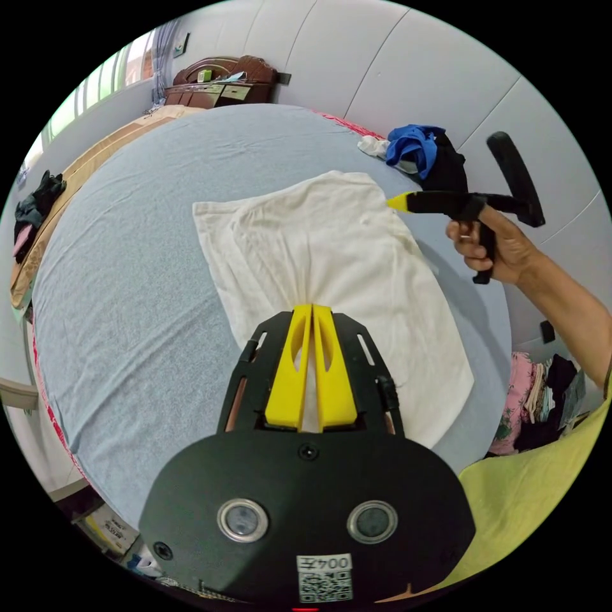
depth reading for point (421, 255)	30.1 cm.
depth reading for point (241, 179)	26.0 cm.
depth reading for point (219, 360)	17.0 cm.
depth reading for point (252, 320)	17.9 cm.
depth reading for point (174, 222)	20.2 cm.
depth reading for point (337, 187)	30.1 cm.
